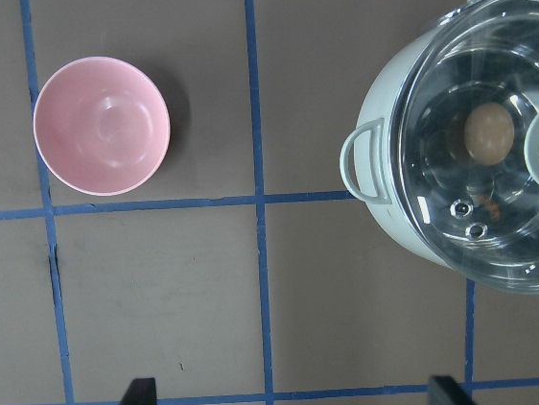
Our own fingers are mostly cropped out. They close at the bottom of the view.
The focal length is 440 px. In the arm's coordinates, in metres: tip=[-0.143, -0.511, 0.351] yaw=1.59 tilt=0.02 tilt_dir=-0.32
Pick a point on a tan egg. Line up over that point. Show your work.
Tan egg: at (489, 126)
Where the gripper would land: (267, 240)
Gap right in the picture ~ 0.210 m
Gap up in the picture ~ 0.118 m
Picture right, in the arm's axes = (cos(yaw), sin(yaw)) = (cos(1.59), sin(1.59)) = (-0.019, 1.000)
Picture up, in the arm's axes = (-sin(yaw), cos(yaw)) = (-1.000, -0.019)
Move = gap right * picture right + gap up * picture up = 0.210 * (-0.019, 1.000) + 0.118 * (-1.000, -0.019) = (-0.122, 0.208) m
New position = tip + move = (-0.143, -0.511) + (-0.122, 0.208) = (-0.265, -0.303) m
Length of the move = sqrt((-0.122)**2 + 0.208**2) = 0.241 m
Lined up before the move (within 0.02 m)? 0.241 >= 0.02, so no
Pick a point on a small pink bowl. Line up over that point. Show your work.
Small pink bowl: at (102, 116)
Where the gripper would land: (267, 240)
Gap right in the picture ~ -0.177 m
Gap up in the picture ~ 0.138 m
Picture right, in the arm's axes = (cos(yaw), sin(yaw)) = (cos(1.59), sin(1.59)) = (-0.019, 1.000)
Picture up, in the arm's axes = (-sin(yaw), cos(yaw)) = (-1.000, -0.019)
Move = gap right * picture right + gap up * picture up = -0.177 * (-0.019, 1.000) + 0.138 * (-1.000, -0.019) = (-0.135, -0.180) m
New position = tip + move = (-0.143, -0.511) + (-0.135, -0.180) = (-0.278, -0.691) m
Length of the move = sqrt((-0.135)**2 + (-0.180)**2) = 0.225 m
Lined up before the move (within 0.02 m)? 0.225 >= 0.02, so no
